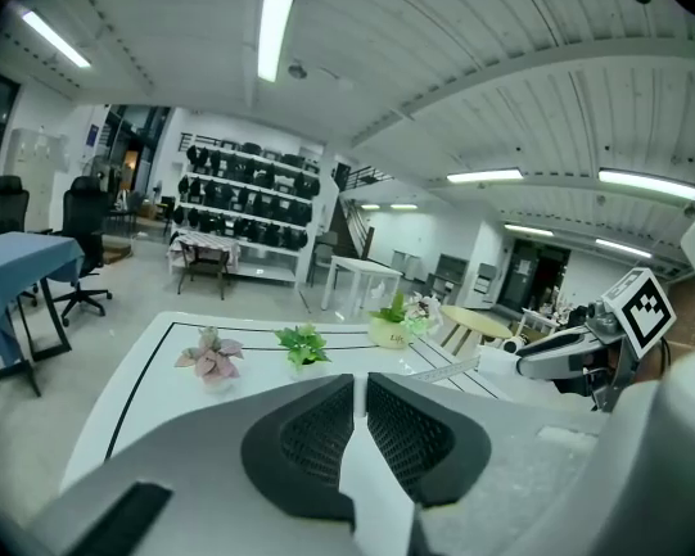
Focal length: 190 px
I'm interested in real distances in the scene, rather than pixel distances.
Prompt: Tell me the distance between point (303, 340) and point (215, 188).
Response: 115.9 in

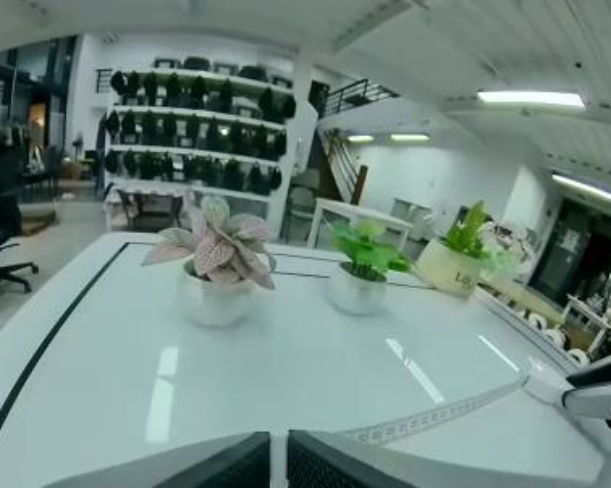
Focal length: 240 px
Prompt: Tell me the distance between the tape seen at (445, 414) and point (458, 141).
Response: 226.5 in

